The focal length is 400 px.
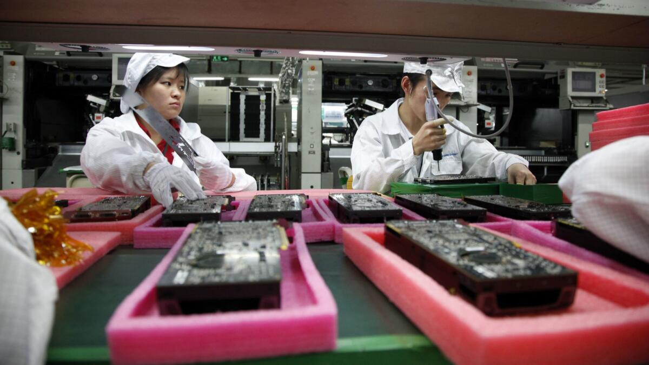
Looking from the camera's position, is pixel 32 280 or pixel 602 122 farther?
pixel 602 122

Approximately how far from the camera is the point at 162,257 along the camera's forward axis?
88 centimetres

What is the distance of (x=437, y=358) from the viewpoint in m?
0.48

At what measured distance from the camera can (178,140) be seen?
2.08 metres

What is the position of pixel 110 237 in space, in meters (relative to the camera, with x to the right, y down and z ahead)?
(-0.49, 0.13, 0.92)

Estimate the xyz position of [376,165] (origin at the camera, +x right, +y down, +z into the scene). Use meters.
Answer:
(0.30, -0.10, 2.31)

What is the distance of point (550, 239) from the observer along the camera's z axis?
87 centimetres

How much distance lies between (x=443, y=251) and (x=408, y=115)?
2.35 meters

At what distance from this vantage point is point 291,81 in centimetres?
430

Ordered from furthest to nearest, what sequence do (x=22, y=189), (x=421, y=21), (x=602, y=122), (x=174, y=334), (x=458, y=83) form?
(x=458, y=83) → (x=22, y=189) → (x=602, y=122) → (x=421, y=21) → (x=174, y=334)

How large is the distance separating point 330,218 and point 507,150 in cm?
353

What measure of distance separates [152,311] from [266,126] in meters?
3.34

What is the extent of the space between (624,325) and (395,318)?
0.89 ft

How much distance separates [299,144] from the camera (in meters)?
3.86

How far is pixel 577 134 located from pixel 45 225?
15.3 feet

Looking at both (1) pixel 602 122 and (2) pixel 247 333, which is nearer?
(2) pixel 247 333

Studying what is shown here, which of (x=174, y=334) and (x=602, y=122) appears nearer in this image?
(x=174, y=334)

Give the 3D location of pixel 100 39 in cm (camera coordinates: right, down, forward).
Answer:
(-66, -42, 117)

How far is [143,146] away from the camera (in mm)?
2355

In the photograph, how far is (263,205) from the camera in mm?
1126

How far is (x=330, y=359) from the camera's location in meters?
0.47

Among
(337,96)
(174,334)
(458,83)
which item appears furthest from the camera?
(337,96)

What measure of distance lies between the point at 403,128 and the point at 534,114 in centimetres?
251
